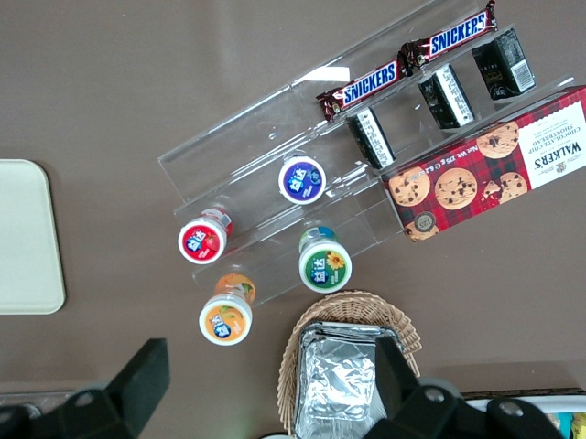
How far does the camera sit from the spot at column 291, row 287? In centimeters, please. 57.4 centimeters.
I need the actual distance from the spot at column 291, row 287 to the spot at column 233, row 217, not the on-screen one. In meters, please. 0.145 meters.
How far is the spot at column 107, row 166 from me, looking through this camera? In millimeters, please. 564 millimeters.
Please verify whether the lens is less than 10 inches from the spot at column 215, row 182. No.
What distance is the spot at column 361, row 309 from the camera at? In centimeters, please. 60.5 centimeters.
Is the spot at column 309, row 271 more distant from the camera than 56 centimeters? No.
